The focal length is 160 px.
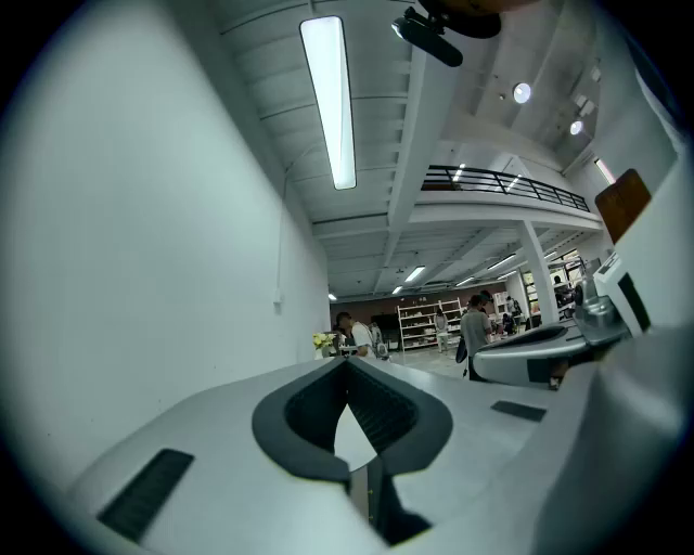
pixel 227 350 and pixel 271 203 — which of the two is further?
pixel 271 203

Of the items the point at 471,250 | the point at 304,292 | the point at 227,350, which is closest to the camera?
the point at 227,350

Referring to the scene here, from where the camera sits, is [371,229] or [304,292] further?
[371,229]

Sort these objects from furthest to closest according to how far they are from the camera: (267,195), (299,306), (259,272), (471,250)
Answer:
(471,250), (299,306), (267,195), (259,272)

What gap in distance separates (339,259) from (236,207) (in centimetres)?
298.0

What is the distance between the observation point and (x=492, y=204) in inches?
78.09

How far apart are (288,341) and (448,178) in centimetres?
346.5

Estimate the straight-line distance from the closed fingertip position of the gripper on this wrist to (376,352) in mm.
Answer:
2087

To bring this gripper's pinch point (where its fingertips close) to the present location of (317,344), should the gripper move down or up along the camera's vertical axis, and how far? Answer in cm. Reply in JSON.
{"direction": "down", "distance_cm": 47.2}

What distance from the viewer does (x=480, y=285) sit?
15.704 ft

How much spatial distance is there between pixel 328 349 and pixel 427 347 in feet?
14.081

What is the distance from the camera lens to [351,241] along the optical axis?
9.555 feet

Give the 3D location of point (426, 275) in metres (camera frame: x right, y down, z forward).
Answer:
(2.258, -0.014, 4.302)

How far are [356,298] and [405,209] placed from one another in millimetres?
3672

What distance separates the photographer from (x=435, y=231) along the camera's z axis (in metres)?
2.725

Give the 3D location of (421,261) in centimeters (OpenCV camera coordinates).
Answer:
(186.2, -36.0, 382.4)

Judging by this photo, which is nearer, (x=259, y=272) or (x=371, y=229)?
(x=259, y=272)

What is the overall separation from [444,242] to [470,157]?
2.274m

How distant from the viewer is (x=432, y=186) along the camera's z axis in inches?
93.31

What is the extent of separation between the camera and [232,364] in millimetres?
571

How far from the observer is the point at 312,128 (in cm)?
100.5

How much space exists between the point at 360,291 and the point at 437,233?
2.918 m

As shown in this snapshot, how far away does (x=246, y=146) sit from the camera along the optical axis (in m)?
0.739

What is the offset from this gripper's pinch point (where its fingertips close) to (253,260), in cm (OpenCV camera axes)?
(-51.7, -14.0, 72.5)

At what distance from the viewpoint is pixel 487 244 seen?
3250 millimetres

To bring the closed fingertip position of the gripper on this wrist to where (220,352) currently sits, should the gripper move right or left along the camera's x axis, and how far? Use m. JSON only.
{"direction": "left", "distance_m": 0.502}

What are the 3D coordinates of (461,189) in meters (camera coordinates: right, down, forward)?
(1.964, -1.485, 2.257)
